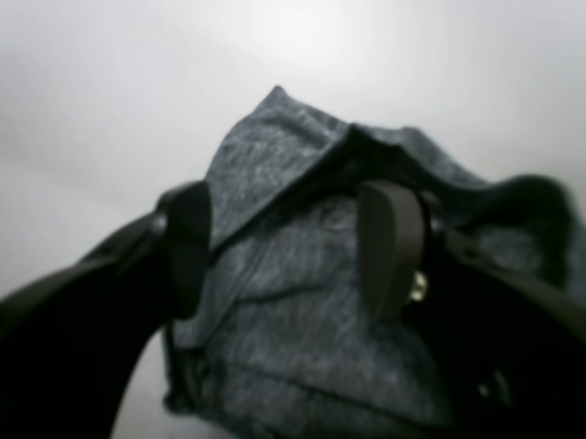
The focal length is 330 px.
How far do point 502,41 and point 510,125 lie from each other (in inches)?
1.50

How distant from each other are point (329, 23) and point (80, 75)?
0.461 ft

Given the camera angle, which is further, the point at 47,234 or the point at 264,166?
the point at 47,234

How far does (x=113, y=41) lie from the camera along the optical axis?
180mm

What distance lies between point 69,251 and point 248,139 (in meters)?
0.134

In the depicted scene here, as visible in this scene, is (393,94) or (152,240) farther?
(393,94)

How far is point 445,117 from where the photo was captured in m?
0.159

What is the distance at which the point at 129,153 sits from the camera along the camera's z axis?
0.184 metres

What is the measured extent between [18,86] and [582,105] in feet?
0.971

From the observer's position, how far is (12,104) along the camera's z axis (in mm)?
193

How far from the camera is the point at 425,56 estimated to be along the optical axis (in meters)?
0.157

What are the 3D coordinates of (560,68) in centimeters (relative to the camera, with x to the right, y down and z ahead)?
(12.0, -6.8, 15.0)

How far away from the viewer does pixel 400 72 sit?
0.160 meters

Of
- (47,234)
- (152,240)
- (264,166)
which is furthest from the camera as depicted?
(47,234)

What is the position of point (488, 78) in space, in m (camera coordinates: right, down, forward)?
(0.090, -0.065, 0.154)

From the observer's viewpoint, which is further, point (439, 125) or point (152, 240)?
point (439, 125)

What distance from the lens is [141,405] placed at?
0.644ft

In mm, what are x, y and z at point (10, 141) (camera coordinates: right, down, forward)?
(-170, -47, 195)

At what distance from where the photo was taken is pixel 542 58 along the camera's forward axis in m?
0.150

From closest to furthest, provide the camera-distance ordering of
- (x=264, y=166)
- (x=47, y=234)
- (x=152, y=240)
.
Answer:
(x=152, y=240) → (x=264, y=166) → (x=47, y=234)

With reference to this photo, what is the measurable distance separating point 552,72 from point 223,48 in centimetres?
15.6

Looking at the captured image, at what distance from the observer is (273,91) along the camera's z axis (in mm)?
162
